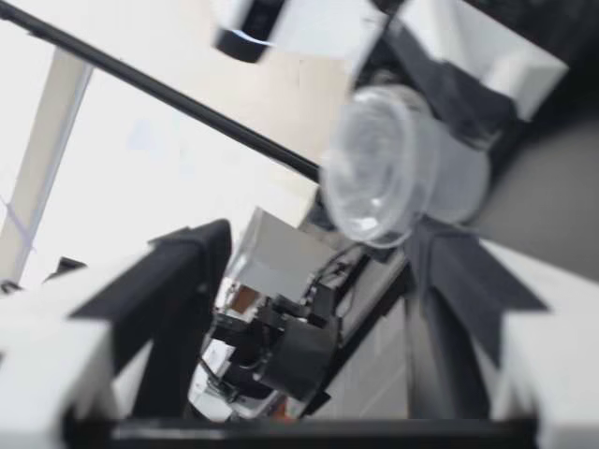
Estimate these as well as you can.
Point (294, 387) has a depth from the camera of 76.8 centimeters.
Of point (293, 335) and point (576, 239), the one in front from the camera's view is point (576, 239).
A string stretched from point (576, 239) to point (293, 335) would measure 41.3 centimeters.
Point (415, 330) has a depth from the camera of 63.6 centimeters.
Along the camera's viewing axis, point (430, 377) is 54.5 centimeters out.
distance from point (430, 405) to point (328, 298) is roughly 37.3 centimeters
